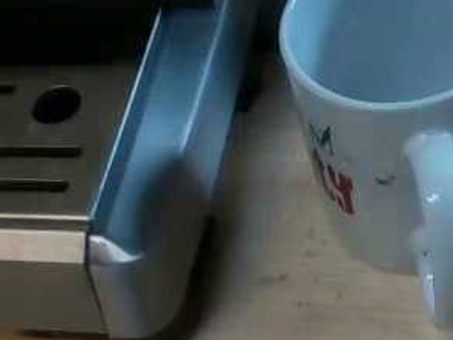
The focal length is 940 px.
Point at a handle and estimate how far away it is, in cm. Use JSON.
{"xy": [444, 246], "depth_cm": 29.2}
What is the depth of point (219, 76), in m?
0.39
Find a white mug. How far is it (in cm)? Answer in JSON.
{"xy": [404, 36], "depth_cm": 36.4}
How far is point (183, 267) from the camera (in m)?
0.36
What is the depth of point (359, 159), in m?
0.32
